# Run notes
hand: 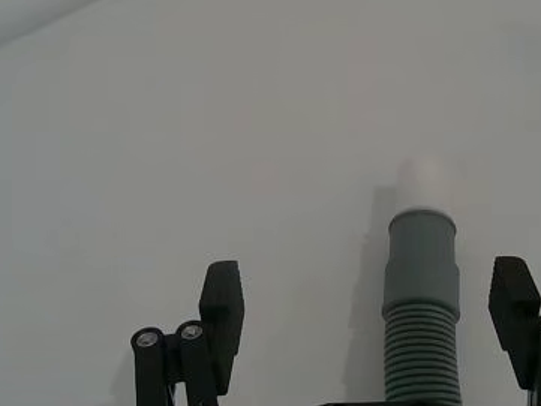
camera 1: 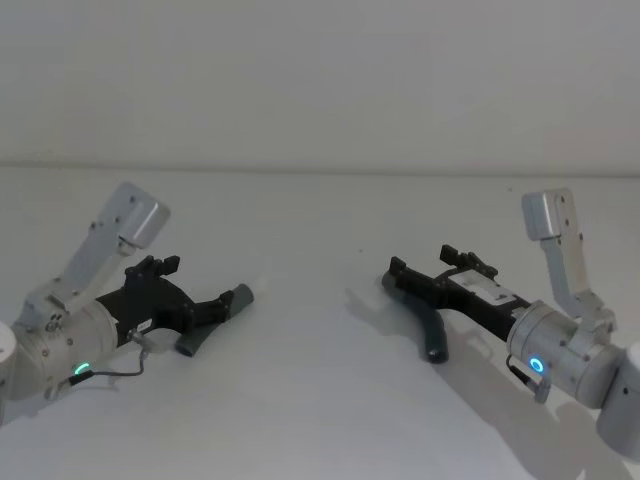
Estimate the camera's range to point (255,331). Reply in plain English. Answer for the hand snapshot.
It's roughly 24 cm from the lens.
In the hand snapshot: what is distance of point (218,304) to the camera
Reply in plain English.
That's 16 cm.
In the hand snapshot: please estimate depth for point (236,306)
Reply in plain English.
The camera is 17 cm from point (236,306).
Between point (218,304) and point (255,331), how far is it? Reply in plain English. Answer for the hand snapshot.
Roughly 8 cm in a straight line.
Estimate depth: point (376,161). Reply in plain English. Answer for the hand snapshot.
About 27 cm from the camera.
